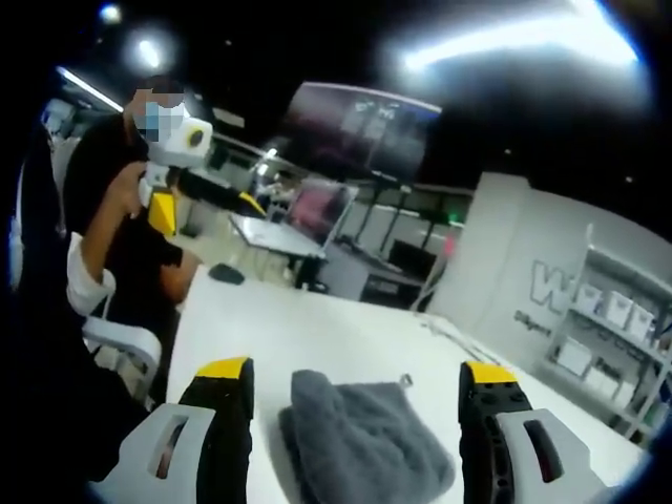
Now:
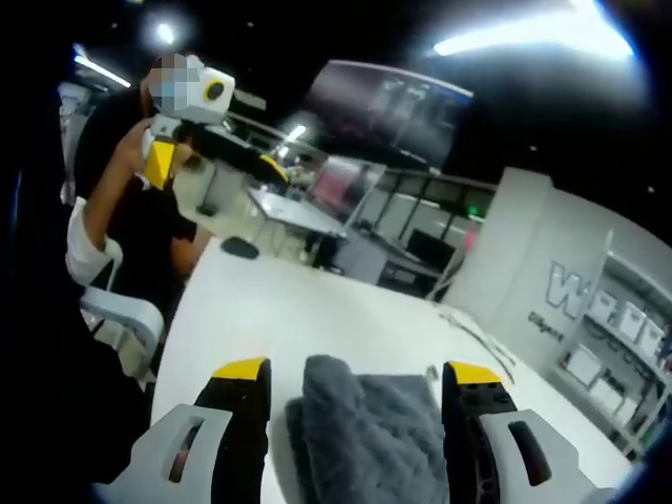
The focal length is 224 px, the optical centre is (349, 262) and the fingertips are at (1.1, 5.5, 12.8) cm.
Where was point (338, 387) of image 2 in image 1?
[319, 396]
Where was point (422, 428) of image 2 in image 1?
[397, 428]
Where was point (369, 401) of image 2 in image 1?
[347, 406]
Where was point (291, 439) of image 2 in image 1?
[285, 440]
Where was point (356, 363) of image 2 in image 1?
[335, 375]
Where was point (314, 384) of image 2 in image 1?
[299, 394]
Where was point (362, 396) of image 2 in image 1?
[341, 402]
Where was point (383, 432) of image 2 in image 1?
[361, 431]
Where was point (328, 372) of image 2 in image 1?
[310, 384]
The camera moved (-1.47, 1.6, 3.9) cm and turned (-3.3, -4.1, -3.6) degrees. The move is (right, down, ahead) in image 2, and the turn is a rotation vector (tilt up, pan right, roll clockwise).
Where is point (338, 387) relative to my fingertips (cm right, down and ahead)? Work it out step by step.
Same point in image 1: (319, 396)
Lens distortion: too large to triangulate
Depth by eye ≈ 17.2 cm
Right of the camera ≈ -1.0 cm
Down from the camera ≈ 10.9 cm
Offset = (right, down, depth) − fingertips = (-1.0, 10.9, 17.2) − (1.1, 5.5, 12.8) = (-2.1, 5.4, 4.4) cm
Between the fingers? no
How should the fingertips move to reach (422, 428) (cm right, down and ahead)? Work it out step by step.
Same point in image 1: (397, 428)
Lens distortion: too large to triangulate
Depth by eye ≈ 16.9 cm
Right of the camera ≈ 7.3 cm
Down from the camera ≈ 16.7 cm
Offset = (right, down, depth) − fingertips = (7.3, 16.7, 16.9) − (1.1, 5.5, 12.8) = (6.2, 11.2, 4.1) cm
Between the fingers? no
